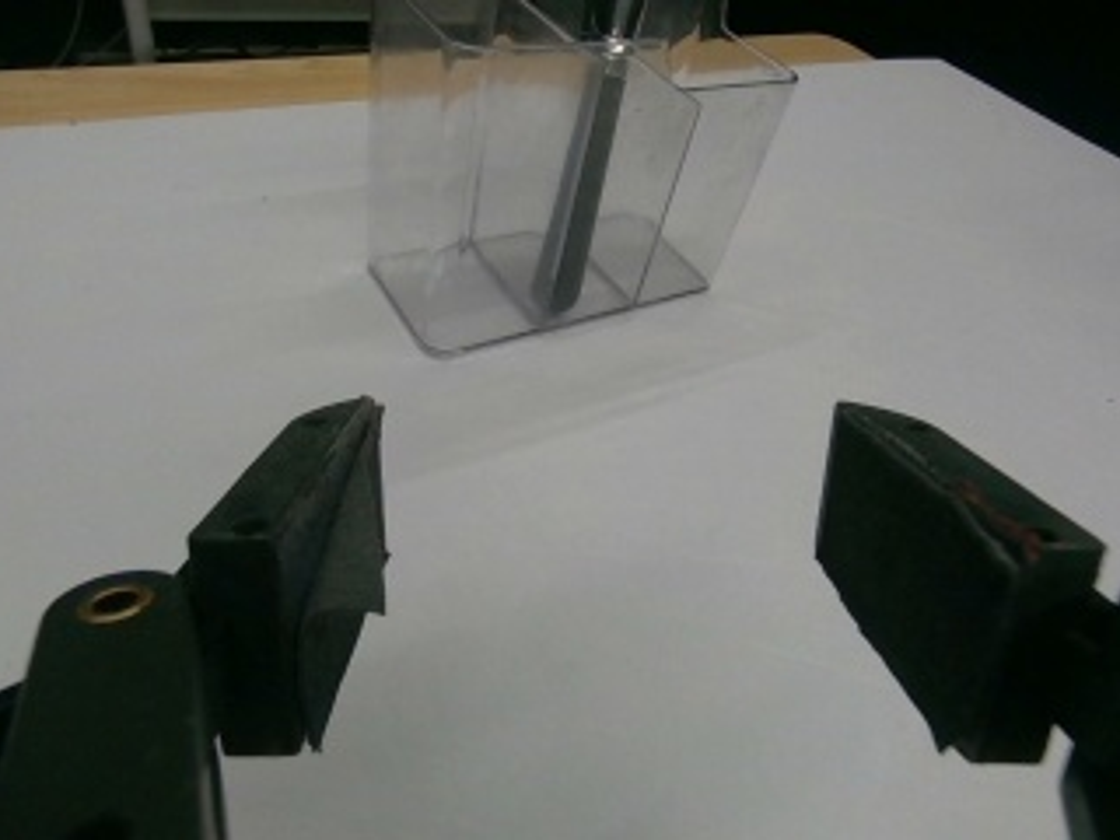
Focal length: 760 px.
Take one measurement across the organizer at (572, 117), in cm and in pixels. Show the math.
Real size ≈ 13.1 cm
Edge pixels: (372, 176), (754, 176)
Size in pixels = 754 - 372 = 382 px
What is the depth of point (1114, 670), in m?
0.062
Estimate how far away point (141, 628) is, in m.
0.064
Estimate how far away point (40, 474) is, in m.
0.192
